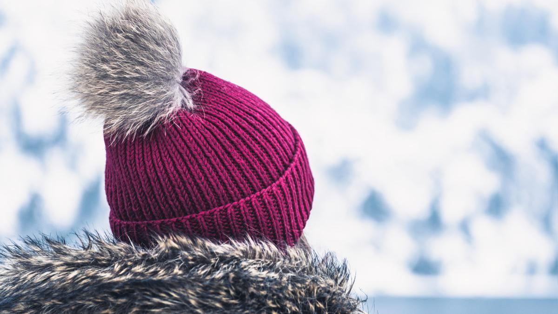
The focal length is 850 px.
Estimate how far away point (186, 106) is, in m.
0.892
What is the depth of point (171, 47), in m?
0.902
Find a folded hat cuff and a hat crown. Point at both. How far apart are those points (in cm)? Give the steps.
Folded hat cuff: at (243, 213), depth ≈ 87.4 cm
Hat crown: at (212, 170), depth ≈ 86.7 cm
Gap in the image plane ≈ 5.4 cm
Depth gap = 87.4 − 86.7 = 0.7 cm
Distance = √(gap in the image plane² + depth gap²) = √(5.4² + 0.7²) = 5.4 cm
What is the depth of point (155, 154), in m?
0.871
